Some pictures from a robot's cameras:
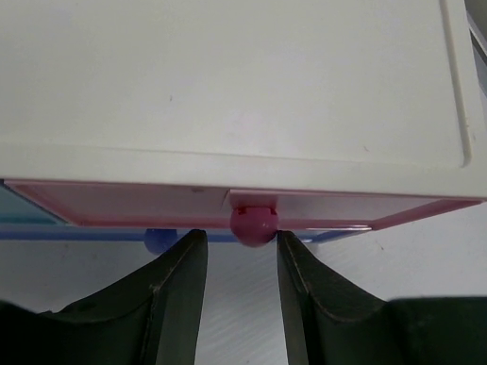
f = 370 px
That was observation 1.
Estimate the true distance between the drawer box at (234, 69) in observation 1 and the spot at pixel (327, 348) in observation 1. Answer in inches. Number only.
3.4
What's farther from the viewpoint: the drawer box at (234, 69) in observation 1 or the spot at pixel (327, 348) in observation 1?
drawer box at (234, 69) in observation 1
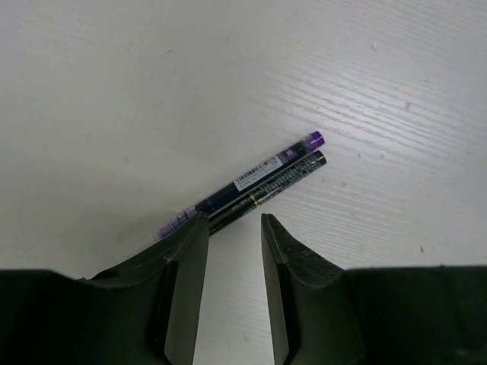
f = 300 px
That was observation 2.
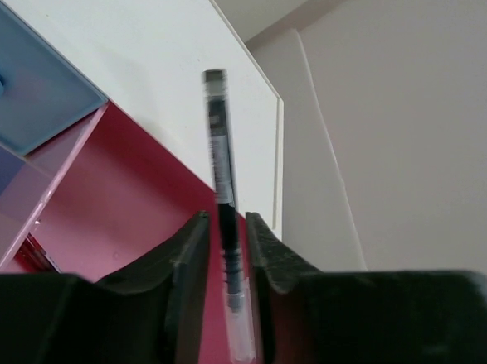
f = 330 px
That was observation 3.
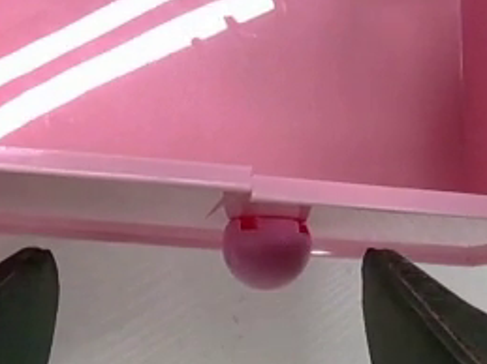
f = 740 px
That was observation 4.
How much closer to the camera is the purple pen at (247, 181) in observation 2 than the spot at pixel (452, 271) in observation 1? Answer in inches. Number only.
4.3
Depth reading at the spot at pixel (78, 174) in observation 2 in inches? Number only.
7.0
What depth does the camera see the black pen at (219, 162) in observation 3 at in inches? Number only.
5.7
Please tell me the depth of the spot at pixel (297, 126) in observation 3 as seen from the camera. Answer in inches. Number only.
23.3
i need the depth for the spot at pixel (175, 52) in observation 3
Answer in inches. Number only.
7.7
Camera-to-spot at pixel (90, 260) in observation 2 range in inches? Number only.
7.1
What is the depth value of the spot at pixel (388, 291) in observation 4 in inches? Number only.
4.9
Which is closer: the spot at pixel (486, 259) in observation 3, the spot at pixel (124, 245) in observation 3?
spot at pixel (124, 245) in observation 3
